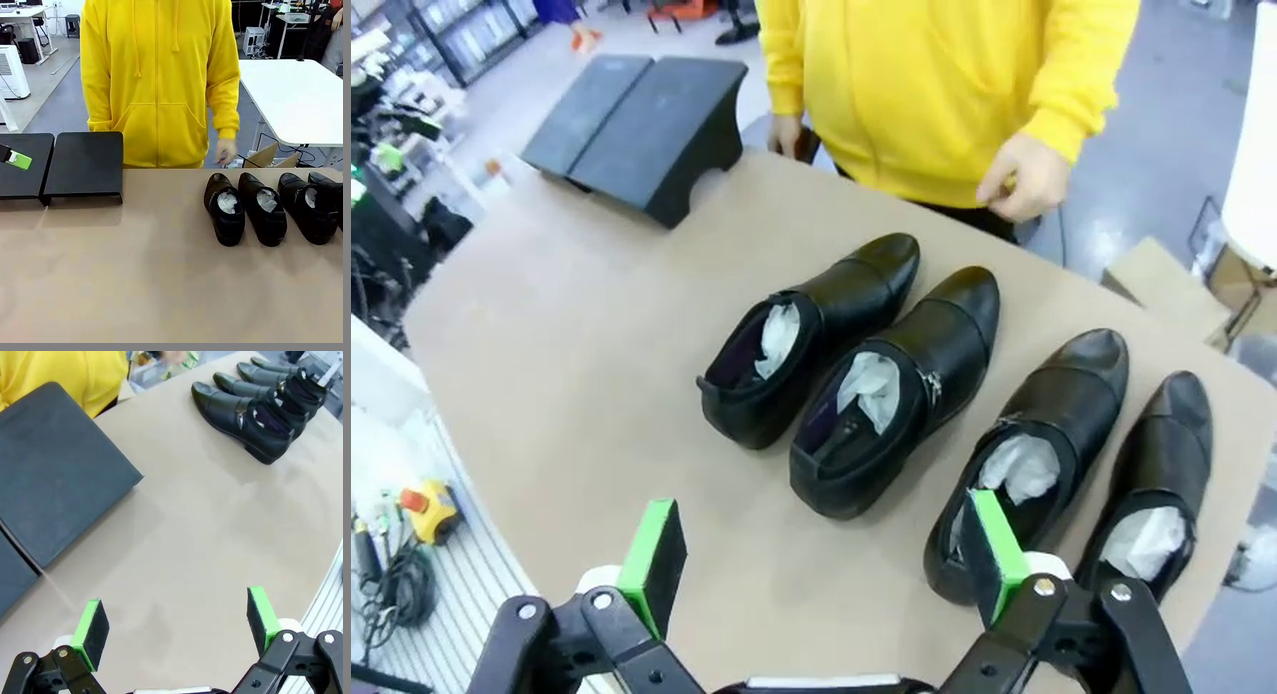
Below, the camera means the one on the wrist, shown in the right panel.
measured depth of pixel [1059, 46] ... 43.9 centimetres
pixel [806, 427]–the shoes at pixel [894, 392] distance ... 7.5 centimetres
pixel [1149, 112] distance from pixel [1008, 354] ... 204.2 centimetres
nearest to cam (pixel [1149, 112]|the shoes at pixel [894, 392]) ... the shoes at pixel [894, 392]
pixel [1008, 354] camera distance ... 46.9 centimetres
